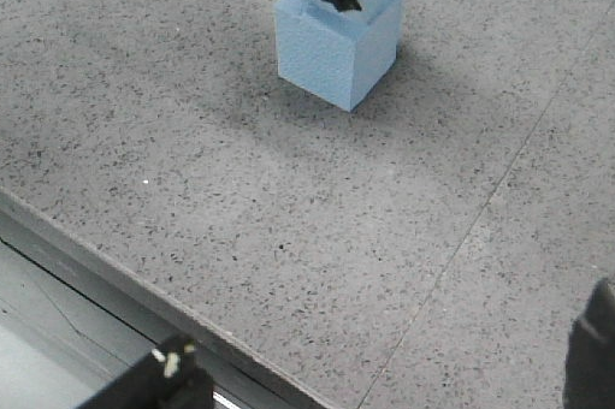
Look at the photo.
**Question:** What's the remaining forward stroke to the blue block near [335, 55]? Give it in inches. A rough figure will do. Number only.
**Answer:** 11

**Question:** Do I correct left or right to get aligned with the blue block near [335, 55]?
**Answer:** left

